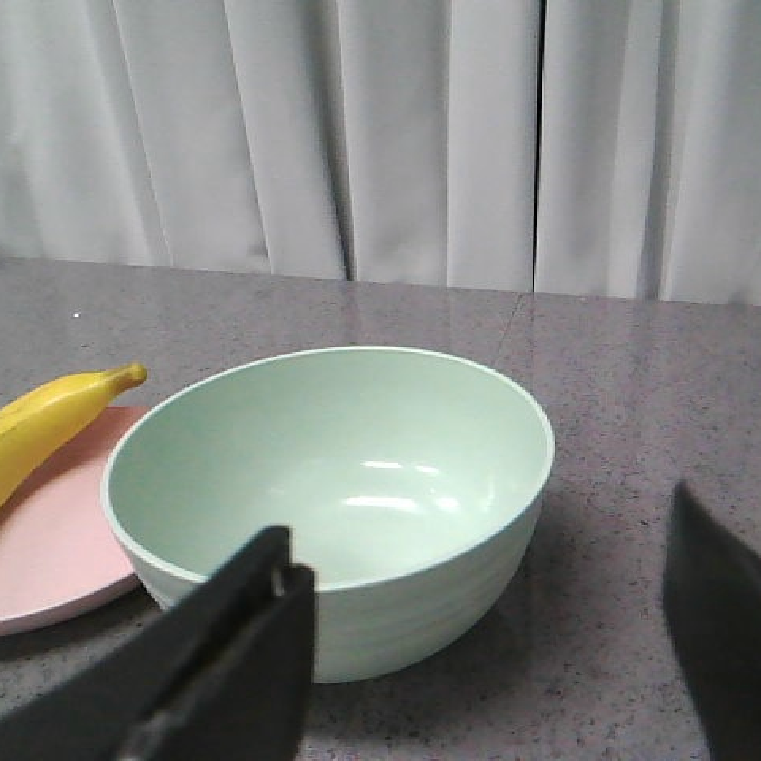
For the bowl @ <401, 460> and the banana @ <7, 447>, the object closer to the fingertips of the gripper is the bowl.
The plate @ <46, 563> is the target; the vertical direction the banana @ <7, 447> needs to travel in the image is down.
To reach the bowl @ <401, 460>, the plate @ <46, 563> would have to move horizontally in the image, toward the right.
